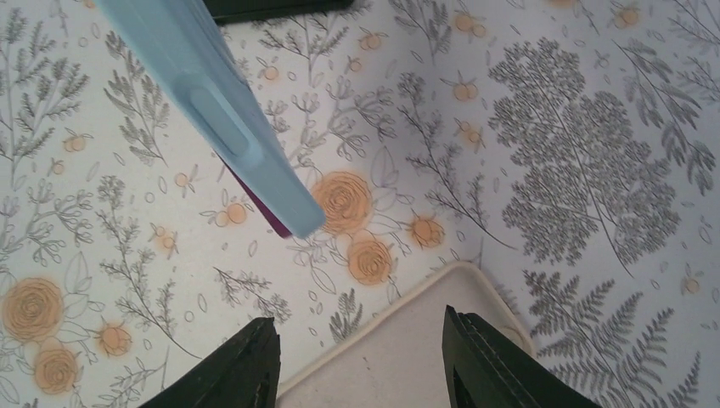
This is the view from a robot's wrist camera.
Question: Looking down from my wrist, is the blue case at column 168, row 30 off to my left?
Answer: yes

Question: How far off is the blue case at column 168, row 30 from whoever took this picture? Roughly is fine. Use a full sentence.
Answer: The blue case at column 168, row 30 has a depth from the camera of 7 cm.

